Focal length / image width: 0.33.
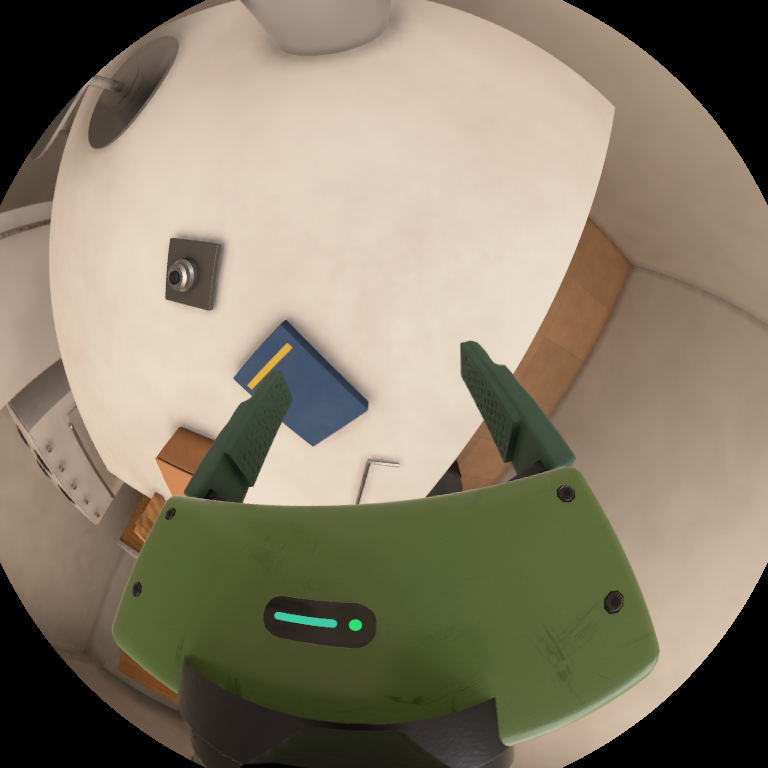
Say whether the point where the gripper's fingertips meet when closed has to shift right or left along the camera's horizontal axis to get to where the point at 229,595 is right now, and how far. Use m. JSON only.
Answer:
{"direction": "left", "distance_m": 0.021}

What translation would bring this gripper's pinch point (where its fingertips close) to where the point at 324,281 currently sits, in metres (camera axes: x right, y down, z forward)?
(-0.069, -0.126, 0.161)

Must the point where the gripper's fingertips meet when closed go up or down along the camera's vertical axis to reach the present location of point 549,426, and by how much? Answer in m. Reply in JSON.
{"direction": "down", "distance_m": 0.020}

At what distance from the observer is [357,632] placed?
2.5cm

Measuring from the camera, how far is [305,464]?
0.48 m

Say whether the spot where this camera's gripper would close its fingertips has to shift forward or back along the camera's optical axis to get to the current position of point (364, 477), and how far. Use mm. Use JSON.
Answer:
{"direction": "forward", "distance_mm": 343}

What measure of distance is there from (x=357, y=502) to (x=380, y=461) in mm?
152

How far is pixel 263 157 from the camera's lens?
210 mm

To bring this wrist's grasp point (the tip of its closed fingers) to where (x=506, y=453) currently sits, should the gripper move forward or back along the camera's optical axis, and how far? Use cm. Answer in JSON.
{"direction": "back", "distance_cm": 6.1}

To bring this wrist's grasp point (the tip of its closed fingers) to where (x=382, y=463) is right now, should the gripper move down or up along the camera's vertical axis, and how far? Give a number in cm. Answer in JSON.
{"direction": "down", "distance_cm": 15.7}

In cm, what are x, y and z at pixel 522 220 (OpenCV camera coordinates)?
(18.6, -22.0, 25.8)

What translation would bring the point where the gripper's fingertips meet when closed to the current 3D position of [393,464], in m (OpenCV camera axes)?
(0.026, 0.160, 0.324)

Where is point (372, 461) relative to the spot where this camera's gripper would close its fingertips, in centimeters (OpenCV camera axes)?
(-1.4, 15.3, 32.0)

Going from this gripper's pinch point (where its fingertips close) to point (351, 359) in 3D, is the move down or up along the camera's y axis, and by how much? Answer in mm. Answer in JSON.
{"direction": "up", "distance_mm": 29}

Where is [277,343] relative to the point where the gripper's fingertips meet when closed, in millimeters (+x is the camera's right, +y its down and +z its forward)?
(-137, -49, 179)

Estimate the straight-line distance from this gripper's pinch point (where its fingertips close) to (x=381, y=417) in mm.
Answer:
282

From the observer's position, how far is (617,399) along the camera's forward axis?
3.008 feet

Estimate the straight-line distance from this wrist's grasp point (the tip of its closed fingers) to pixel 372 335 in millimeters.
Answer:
210
